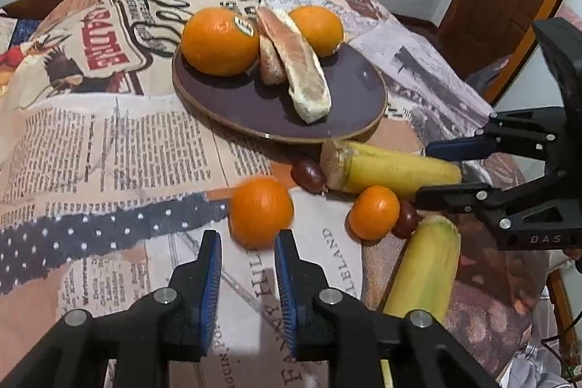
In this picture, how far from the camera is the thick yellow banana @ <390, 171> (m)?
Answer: Approximately 0.177 m
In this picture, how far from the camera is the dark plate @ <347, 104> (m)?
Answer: Approximately 0.247 m
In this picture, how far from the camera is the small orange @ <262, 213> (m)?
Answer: Approximately 0.146 m
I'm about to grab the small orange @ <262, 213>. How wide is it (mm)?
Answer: Approximately 34 mm
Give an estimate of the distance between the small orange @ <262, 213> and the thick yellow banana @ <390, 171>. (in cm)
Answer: Approximately 9.2 cm
